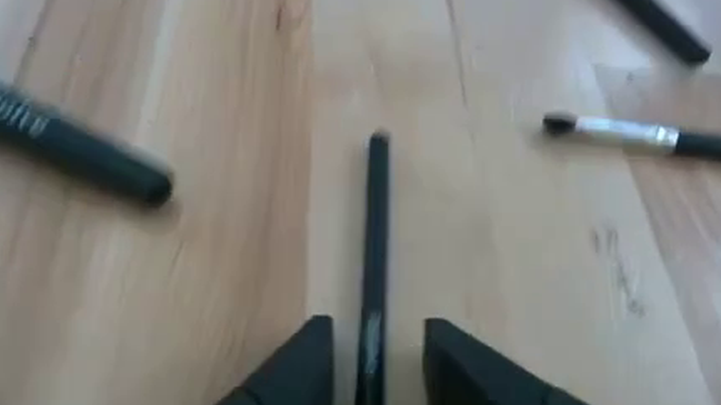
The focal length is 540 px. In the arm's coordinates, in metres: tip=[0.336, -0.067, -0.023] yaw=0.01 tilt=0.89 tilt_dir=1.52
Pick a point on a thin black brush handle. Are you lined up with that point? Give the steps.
Thin black brush handle: at (375, 231)
Going straight down, the gripper lands at: (381, 345)
Offset right in the image ~ -0.001 m
Offset up in the image ~ 0.022 m
Image right, in the arm's axes = (cos(yaw), sin(yaw)) = (cos(0.01), sin(0.01)) = (1.000, 0.010)
Image up, in the arm's axes = (-sin(yaw), cos(yaw)) = (-0.010, 1.000)
Move = offset right * image right + offset up * image up = -0.001 * (1.000, 0.010) + 0.022 * (-0.010, 1.000) = (-0.001, 0.022) m
Goal = tip + move = (0.336, -0.067) + (-0.001, 0.022) = (0.335, -0.045) m
Length of the move = sqrt((-0.001)**2 + 0.022**2) = 0.022 m
Lined up (within 0.02 m)? 0.022 >= 0.02, so no
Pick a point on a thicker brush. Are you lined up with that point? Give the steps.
Thicker brush: at (25, 121)
Going straight down, the gripper lands at: (381, 345)
Offset right in the image ~ -0.075 m
Offset up in the image ~ 0.043 m
Image right, in the arm's axes = (cos(yaw), sin(yaw)) = (cos(0.01), sin(0.01)) = (1.000, 0.010)
Image up, in the arm's axes = (-sin(yaw), cos(yaw)) = (-0.010, 1.000)
Move = offset right * image right + offset up * image up = -0.075 * (1.000, 0.010) + 0.043 * (-0.010, 1.000) = (-0.075, 0.042) m
Goal = tip + move = (0.336, -0.067) + (-0.075, 0.042) = (0.261, -0.025) m
Length of the move = sqrt((-0.075)**2 + 0.042**2) = 0.086 m
Lined up (within 0.02 m)? 0.086 >= 0.02, so no
